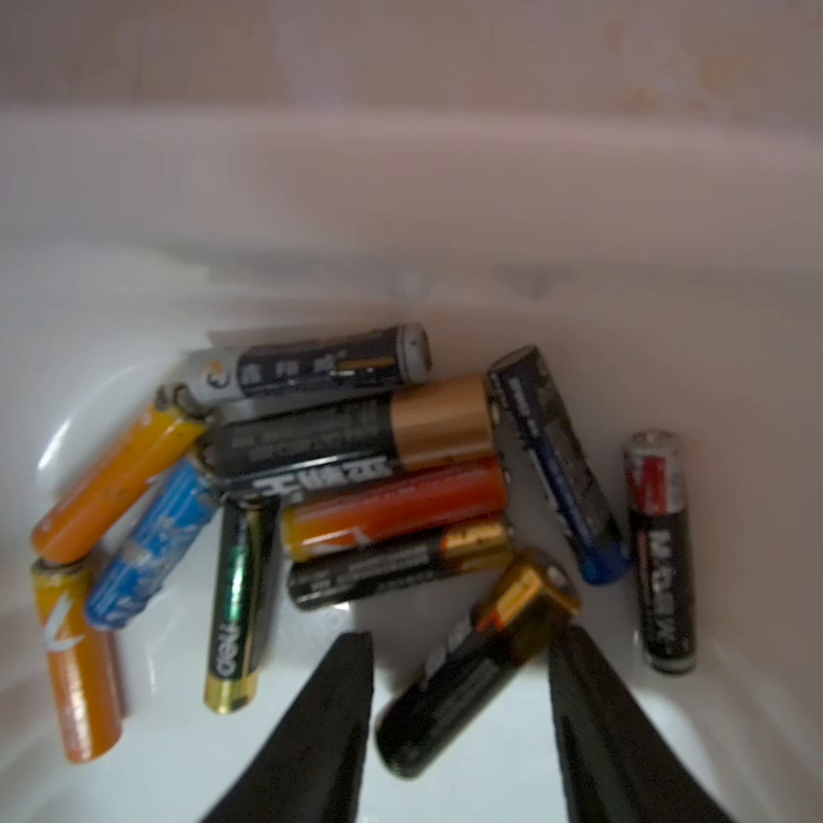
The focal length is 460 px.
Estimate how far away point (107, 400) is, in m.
0.095
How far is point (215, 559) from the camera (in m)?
0.101
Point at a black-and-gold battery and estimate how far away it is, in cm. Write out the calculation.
Location: (512, 624)
Endpoints: (387, 764), (561, 567)
Apparent span = sqrt((561 - 387)^2 + (764 - 567)^2) = 263 px
Physical span ≈ 5.2 cm
Depth = focal length * physical span / apparent span = 460 * 5.2 / 263 = 9.1 cm
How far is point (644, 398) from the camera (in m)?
0.090
